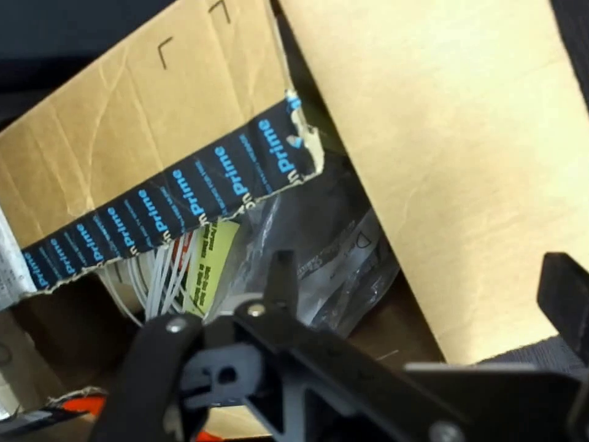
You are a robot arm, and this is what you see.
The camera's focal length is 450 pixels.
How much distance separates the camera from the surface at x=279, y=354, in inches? 3.7 in
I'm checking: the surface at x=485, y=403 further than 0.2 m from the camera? no
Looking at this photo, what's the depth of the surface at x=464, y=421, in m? 0.070 m
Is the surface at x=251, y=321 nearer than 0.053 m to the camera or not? no
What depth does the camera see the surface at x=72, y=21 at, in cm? 35.2 cm
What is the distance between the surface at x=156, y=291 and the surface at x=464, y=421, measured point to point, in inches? 14.5 in
